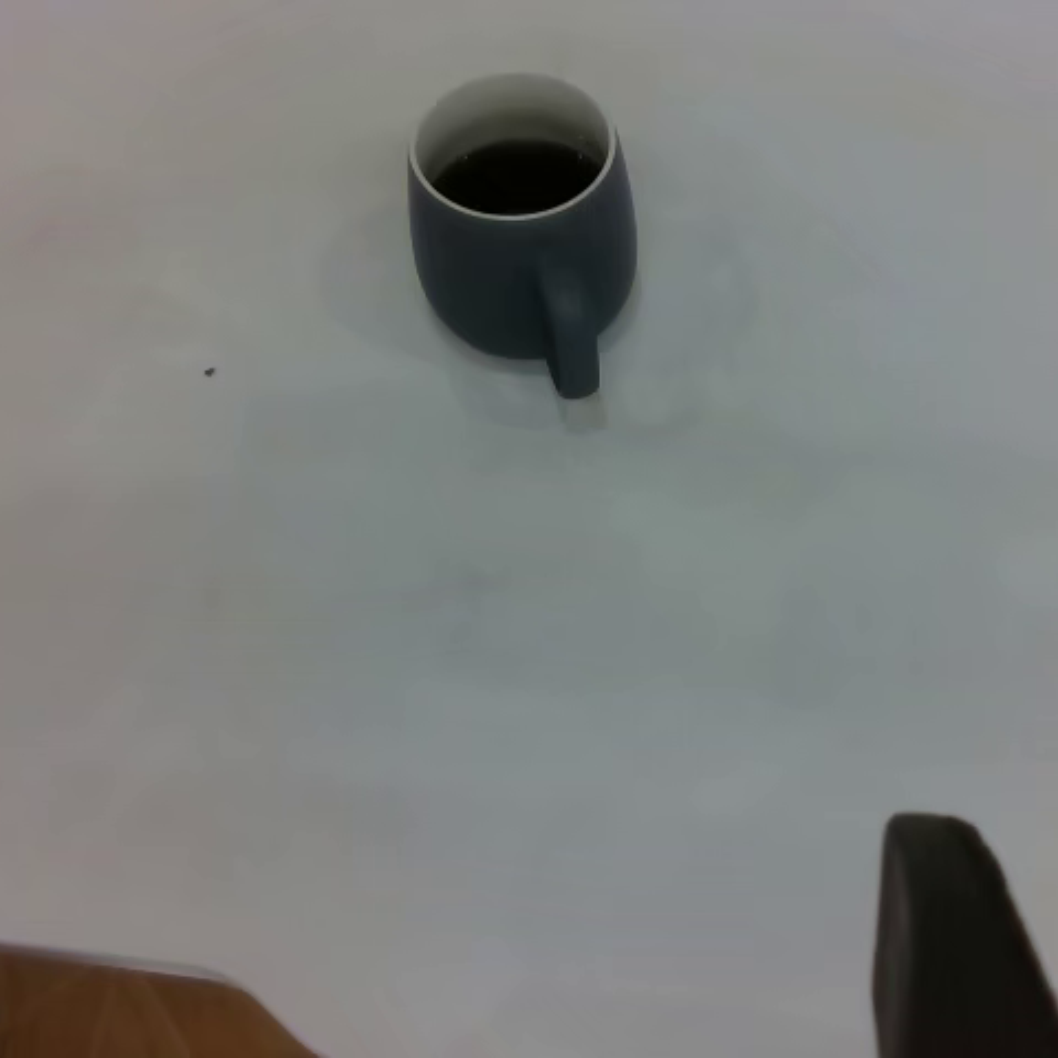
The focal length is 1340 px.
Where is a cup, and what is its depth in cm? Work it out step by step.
Position in the image: (516, 175)
Edge pixels: (512, 76), (532, 357)
Apparent size = √((532 - 512)² + (357 - 76)²) = 282 px
Real size ≈ 11.6 cm
Depth = focal length × real size / apparent size = 1340 × 11.6 / 282 = 55.1 cm
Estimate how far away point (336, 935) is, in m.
0.463
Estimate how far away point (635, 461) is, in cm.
55.3
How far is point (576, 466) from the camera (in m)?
0.552
